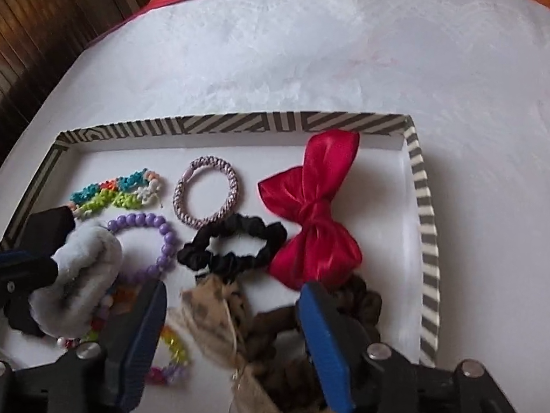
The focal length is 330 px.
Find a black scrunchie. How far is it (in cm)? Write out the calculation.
Location: (192, 255)
Edge pixels: (186, 266), (283, 226)
Size in pixels = √((283 − 186)² + (266 − 226)²) = 105 px
Physical size ≈ 6.7 cm
Depth = focal length × physical size / size in pixels = 330 × 6.7 / 105 = 21.1 cm
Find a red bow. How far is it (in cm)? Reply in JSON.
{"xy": [324, 253], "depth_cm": 17.4}
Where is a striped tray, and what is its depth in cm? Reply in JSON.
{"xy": [386, 133], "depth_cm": 22.0}
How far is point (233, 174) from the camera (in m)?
0.252
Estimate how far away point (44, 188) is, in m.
0.294
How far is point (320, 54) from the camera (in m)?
0.287
